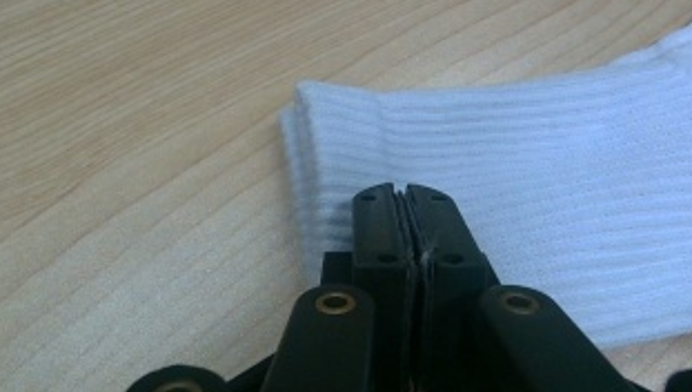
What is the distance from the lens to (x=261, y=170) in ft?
0.42

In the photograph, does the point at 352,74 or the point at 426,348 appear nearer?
the point at 426,348

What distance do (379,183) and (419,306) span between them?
0.115 feet

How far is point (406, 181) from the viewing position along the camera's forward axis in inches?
4.25

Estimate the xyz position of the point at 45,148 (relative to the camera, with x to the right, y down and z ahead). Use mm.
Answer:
(-82, -13, 132)

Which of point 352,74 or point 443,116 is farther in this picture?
point 352,74

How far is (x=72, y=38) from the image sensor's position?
0.15 m

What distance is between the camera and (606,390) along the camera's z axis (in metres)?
0.05

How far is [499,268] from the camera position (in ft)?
0.32

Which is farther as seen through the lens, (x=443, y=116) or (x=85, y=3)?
(x=85, y=3)

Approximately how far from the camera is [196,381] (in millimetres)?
60

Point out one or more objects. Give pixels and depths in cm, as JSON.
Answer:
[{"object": "ribbed cuff", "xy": [350, 154], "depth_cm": 10.6}]

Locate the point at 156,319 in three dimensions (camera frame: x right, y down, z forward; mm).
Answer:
(-44, 29, 112)

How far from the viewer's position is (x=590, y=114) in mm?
117

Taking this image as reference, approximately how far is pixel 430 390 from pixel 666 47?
12.9cm

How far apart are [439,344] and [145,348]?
0.07m

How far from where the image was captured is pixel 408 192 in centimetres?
9.6

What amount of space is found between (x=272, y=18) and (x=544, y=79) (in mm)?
83
